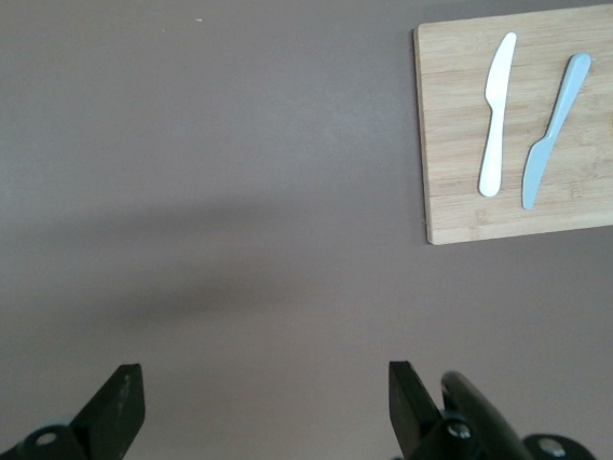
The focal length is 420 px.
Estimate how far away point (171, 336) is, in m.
0.482
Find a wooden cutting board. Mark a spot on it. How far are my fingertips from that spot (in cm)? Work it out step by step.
Where the fingertips would meet: pixel (265, 368), depth ≈ 16.4 cm
Wooden cutting board: pixel (588, 181), depth ≈ 46.2 cm
Ahead = object depth − fingertip depth = 46.2 − 16.4 = 29.8 cm
Right of the fingertips ≈ 34.2 cm
Down from the fingertips ≈ -9.9 cm
Straight-line distance = √(ahead² + right² + down²) = √(29.8² + 34.2² + (-9.9)²) = 46.4 cm
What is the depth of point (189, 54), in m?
0.443
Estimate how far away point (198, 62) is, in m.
0.445
